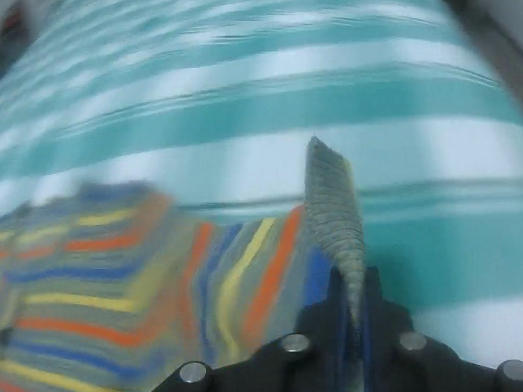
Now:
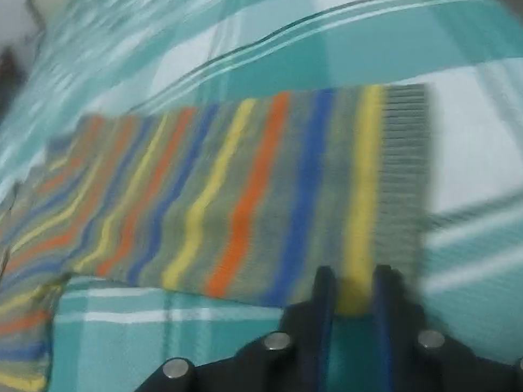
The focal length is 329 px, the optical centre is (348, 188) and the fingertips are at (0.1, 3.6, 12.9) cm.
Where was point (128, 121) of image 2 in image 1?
[206, 226]
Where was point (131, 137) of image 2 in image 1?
[211, 246]
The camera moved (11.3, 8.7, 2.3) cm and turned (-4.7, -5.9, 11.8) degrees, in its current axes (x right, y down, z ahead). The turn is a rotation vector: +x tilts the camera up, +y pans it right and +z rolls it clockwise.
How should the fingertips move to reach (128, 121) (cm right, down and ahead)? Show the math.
In image 1: (206, 226)
Lens distortion: too large to triangulate
Estimated depth ≈ 23.8 cm
Right of the camera ≈ -19.4 cm
Down from the camera ≈ -5.9 cm
Offset = (right, down, depth) − fingertips = (-19.4, -5.9, 23.8) − (0.1, 3.6, 12.9) = (-19.5, -9.5, 10.9) cm
Between the fingers? no
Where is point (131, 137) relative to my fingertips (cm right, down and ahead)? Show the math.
In image 1: (211, 246)
Lens distortion: too large to triangulate
Estimated depth ≈ 22.6 cm
Right of the camera ≈ -17.9 cm
Down from the camera ≈ -4.2 cm
Offset = (right, down, depth) − fingertips = (-17.9, -4.2, 22.6) − (0.1, 3.6, 12.9) = (-18.0, -7.8, 9.7) cm
Between the fingers? no
